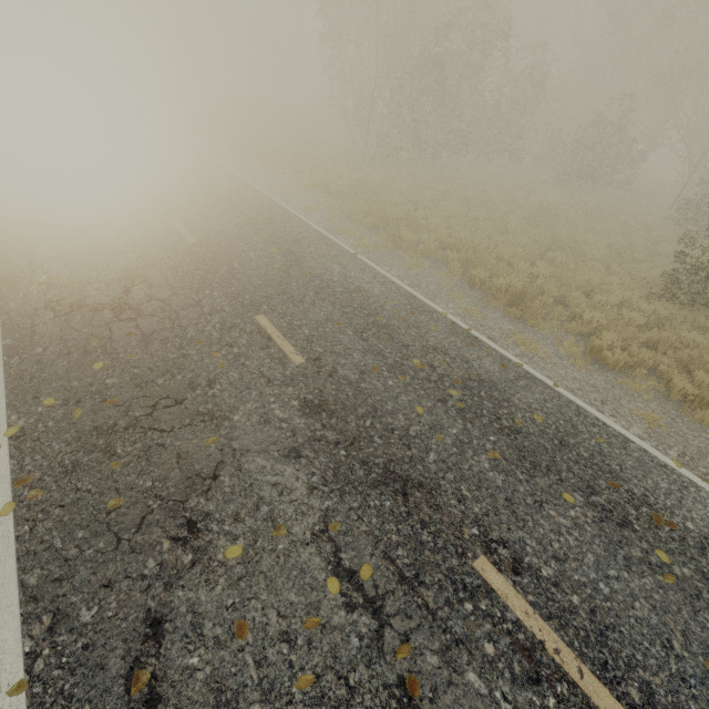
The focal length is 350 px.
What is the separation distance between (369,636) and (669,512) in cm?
410

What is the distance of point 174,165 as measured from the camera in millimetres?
13258

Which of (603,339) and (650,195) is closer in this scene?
(603,339)

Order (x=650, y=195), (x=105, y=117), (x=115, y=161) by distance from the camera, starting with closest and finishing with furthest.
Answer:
(x=115, y=161)
(x=105, y=117)
(x=650, y=195)

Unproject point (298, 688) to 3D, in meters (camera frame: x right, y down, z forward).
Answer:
(-0.43, 2.57, 2.73)

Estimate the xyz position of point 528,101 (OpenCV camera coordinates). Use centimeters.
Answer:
(1007, -1462, 2047)

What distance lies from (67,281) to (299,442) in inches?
224

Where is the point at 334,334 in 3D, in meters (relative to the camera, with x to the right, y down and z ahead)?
(-0.37, -0.37, 6.33)

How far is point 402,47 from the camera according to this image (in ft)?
45.8

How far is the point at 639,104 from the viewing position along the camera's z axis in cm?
2614

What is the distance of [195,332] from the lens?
586 centimetres

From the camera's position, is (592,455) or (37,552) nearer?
(37,552)

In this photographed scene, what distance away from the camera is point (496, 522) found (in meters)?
3.97

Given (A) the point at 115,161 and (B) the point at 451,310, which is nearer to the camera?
(B) the point at 451,310

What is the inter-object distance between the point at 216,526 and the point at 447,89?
2202 centimetres

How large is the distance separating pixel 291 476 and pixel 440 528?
1.73 metres

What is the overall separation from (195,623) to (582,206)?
804 inches

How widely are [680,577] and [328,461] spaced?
13.1ft

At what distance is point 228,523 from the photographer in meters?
3.62

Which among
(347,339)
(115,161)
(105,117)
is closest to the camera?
(347,339)

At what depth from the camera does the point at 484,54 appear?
56.2 ft

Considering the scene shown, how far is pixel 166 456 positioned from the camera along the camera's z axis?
411cm

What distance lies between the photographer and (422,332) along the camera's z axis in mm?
6832
